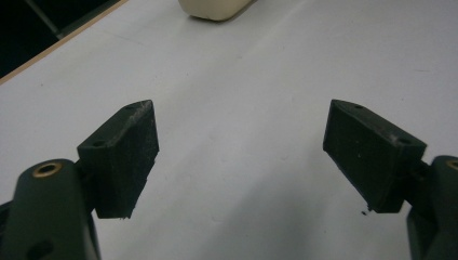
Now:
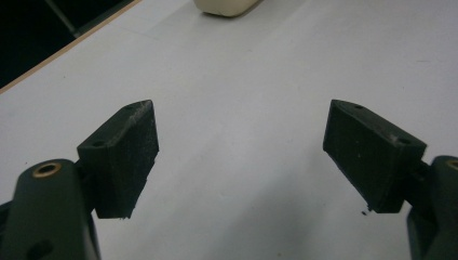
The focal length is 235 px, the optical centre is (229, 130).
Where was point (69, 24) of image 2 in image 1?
[51, 25]
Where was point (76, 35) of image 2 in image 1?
[59, 36]
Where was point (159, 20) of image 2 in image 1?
[144, 23]
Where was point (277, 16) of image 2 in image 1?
[267, 21]
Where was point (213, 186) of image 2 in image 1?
[203, 210]
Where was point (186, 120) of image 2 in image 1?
[173, 134]
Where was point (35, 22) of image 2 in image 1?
[14, 22]
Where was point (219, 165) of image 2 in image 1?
[210, 185]
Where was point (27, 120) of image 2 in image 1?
[0, 133]
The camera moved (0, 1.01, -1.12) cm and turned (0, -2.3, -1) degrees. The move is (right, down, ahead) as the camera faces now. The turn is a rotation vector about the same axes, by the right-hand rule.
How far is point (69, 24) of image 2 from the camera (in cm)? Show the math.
In image 1: (51, 25)
Lens distortion: small
Without the rotation = (51, 25) rotated by (0, 2.3, 1) degrees = (67, 25)
Disparity in x = 67 - 69 = -2 px, too small to triangulate
Depth ≈ 133.0 cm
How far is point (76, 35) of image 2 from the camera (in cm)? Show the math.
In image 1: (59, 36)
Lens distortion: small
Without the rotation = (59, 36) rotated by (0, 2.3, 1) degrees = (75, 36)
Disparity in x = 75 - 76 = -1 px, too small to triangulate
Depth ≈ 137.0 cm
